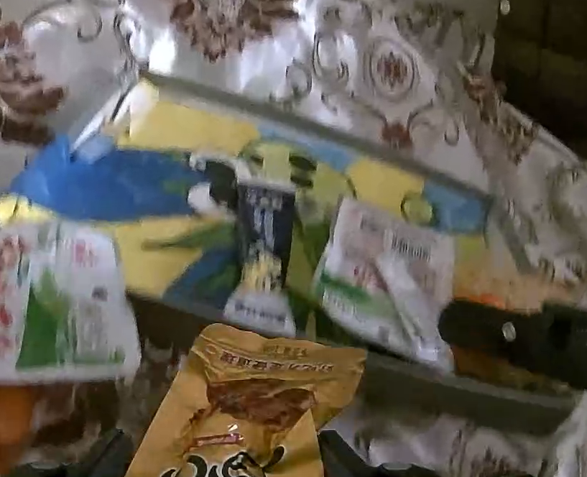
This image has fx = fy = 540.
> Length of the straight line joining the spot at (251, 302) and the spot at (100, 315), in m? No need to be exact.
Approximately 0.10 metres
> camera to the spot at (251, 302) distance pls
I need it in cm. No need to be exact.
Approximately 30 centimetres
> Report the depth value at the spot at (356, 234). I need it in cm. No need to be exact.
Approximately 39 centimetres
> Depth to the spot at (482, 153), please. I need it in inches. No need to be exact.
Approximately 24 inches
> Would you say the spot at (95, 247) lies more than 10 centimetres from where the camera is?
Yes
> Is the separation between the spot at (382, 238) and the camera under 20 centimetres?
No
